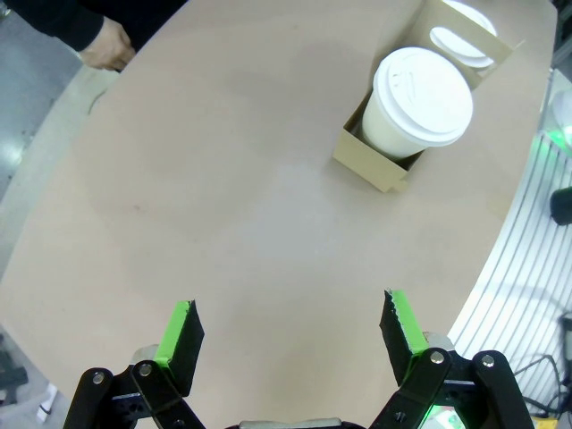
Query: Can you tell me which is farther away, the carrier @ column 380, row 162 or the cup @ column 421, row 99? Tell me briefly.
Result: Probably the carrier.
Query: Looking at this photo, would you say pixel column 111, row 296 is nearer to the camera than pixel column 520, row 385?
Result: yes
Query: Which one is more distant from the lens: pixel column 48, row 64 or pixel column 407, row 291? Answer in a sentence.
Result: Pixel column 48, row 64 is more distant.
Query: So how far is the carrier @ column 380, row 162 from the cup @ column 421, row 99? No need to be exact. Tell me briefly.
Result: Close to 12 centimetres.
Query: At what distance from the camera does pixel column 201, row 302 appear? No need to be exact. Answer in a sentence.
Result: Pixel column 201, row 302 sits about 38 centimetres away.
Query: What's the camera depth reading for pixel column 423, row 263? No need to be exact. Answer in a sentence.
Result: Its depth is about 39 centimetres.
